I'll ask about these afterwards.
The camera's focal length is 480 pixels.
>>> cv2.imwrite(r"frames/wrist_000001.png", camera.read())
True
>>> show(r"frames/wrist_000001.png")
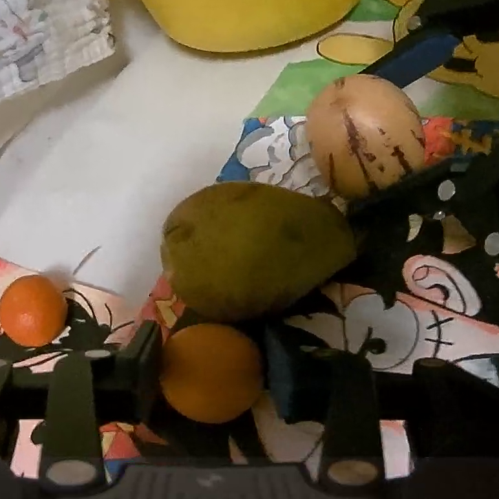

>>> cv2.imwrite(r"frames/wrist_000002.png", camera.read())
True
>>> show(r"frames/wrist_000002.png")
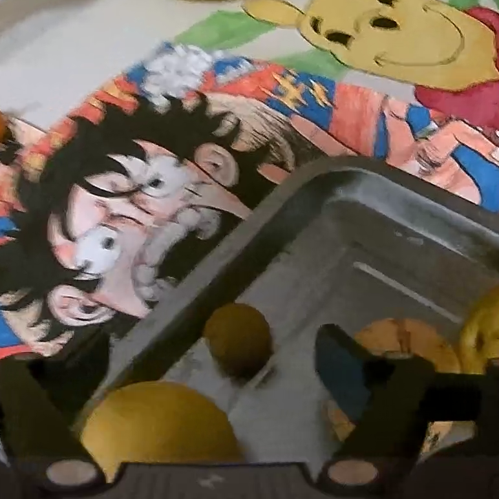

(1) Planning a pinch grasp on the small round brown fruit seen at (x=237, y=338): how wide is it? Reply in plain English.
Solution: The width across the small round brown fruit seen at (x=237, y=338) works out to 2.6 cm.
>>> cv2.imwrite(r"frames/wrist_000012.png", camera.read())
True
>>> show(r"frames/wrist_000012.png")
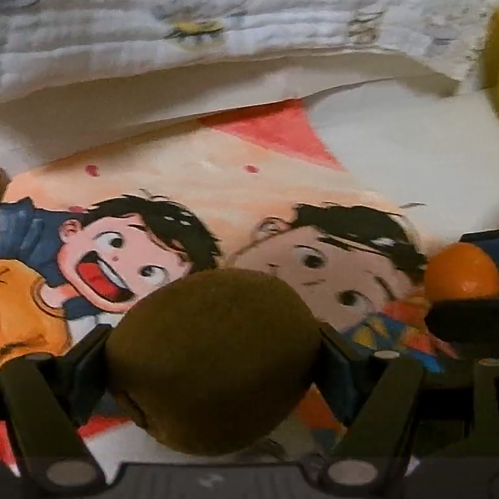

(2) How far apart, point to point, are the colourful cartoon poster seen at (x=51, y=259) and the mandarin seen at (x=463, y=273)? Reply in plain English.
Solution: Between the colourful cartoon poster seen at (x=51, y=259) and the mandarin seen at (x=463, y=273), the distance is 18.5 cm.
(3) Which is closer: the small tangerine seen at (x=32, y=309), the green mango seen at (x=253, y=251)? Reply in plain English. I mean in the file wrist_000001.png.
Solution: In the depth comparison of the small tangerine seen at (x=32, y=309) and the green mango seen at (x=253, y=251), the closer one is the green mango.
